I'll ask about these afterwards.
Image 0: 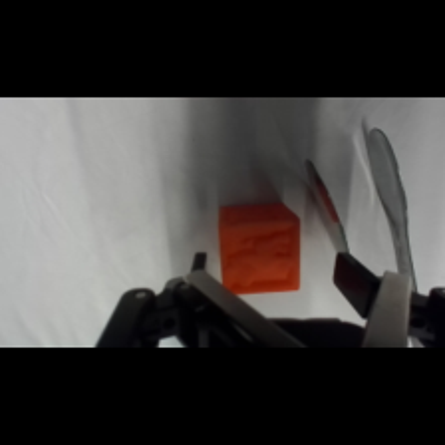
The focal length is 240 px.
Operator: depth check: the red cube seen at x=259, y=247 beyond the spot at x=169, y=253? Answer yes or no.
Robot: No.
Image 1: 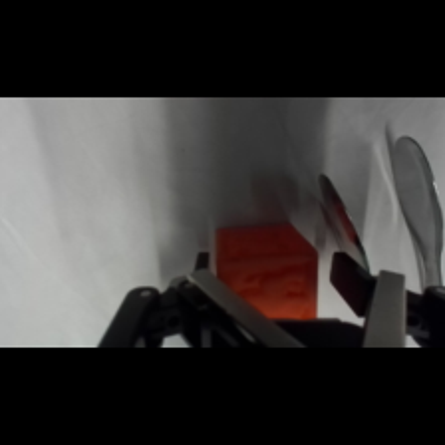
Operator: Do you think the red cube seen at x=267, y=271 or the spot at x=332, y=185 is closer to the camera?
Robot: The red cube seen at x=267, y=271.
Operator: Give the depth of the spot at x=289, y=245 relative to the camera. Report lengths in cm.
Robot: 13.7 cm.
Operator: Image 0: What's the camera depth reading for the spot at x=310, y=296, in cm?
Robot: 23.1 cm.
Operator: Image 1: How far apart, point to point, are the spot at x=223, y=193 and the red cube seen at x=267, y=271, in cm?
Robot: 6.5 cm.
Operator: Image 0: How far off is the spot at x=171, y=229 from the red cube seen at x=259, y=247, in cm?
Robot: 8.6 cm.
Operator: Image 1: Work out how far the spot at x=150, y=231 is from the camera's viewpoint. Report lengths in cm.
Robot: 17.5 cm.
